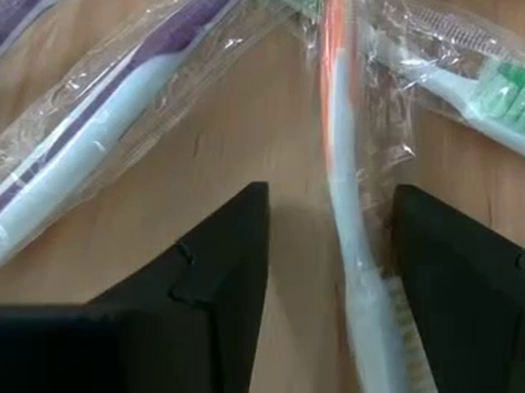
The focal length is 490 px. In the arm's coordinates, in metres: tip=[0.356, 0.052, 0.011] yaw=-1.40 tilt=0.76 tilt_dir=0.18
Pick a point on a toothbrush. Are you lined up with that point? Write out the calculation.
Toothbrush: at (63, 161)
Going straight down, the gripper lands at: (333, 215)
Offset right in the picture: about -0.058 m
Offset up in the picture: about 0.010 m
Picture right, in the arm's axes = (cos(yaw), sin(yaw)) = (cos(-1.40), sin(-1.40)) = (0.170, -0.985)
Picture up, in the arm's axes = (-sin(yaw), cos(yaw)) = (0.985, 0.170)
Move = offset right * picture right + offset up * picture up = -0.058 * (0.170, -0.985) + 0.010 * (0.985, 0.170) = (0.000, 0.059) m
New position = tip + move = (0.356, 0.052) + (0.000, 0.059) = (0.356, 0.111) m
Length of the move = sqrt(0.000^2 + 0.059^2) = 0.059 m
Lined up (within 0.02 m)? 0.059 >= 0.02, so no
